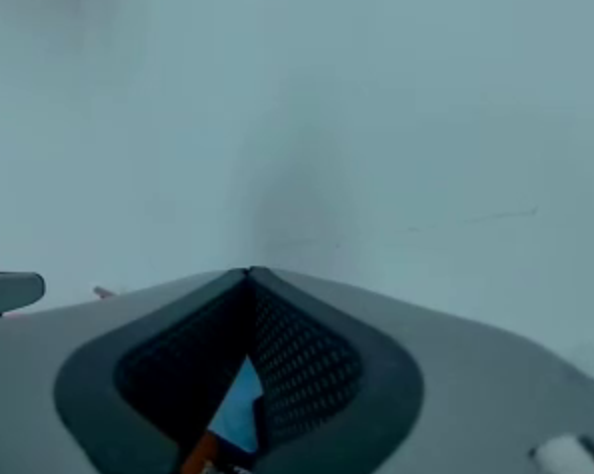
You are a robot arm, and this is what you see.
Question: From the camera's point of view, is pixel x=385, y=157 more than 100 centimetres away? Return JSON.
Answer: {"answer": false}

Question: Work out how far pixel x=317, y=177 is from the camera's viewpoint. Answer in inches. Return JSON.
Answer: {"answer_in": 22.4}

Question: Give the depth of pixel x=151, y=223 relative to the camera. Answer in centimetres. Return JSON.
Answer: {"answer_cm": 99.9}

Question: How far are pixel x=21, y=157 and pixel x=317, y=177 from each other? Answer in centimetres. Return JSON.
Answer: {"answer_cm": 111.7}

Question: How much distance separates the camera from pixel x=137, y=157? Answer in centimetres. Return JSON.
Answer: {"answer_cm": 94.7}

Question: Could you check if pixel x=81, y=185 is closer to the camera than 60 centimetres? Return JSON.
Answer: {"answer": false}

